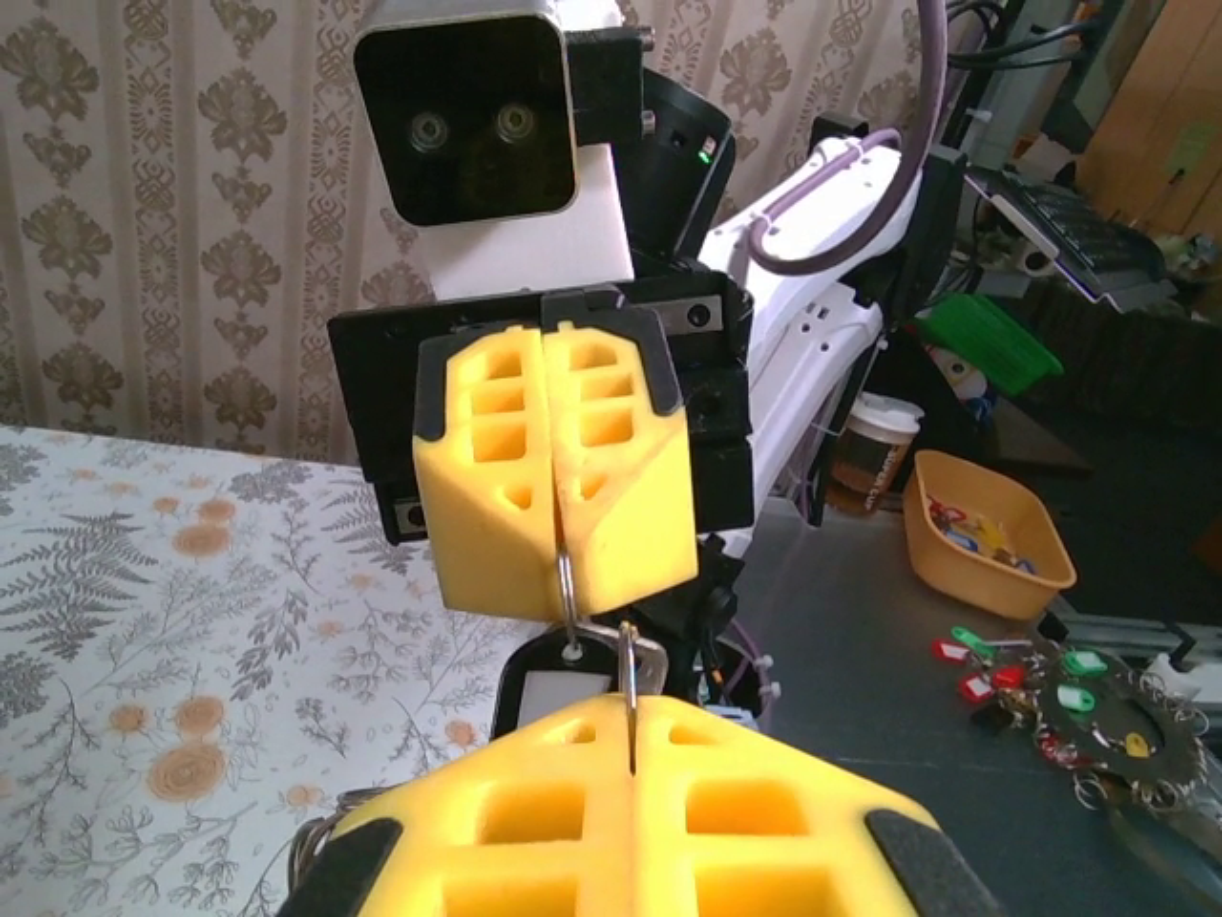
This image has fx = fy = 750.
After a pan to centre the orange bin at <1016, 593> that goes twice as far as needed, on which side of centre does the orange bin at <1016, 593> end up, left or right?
left

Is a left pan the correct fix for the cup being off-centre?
no

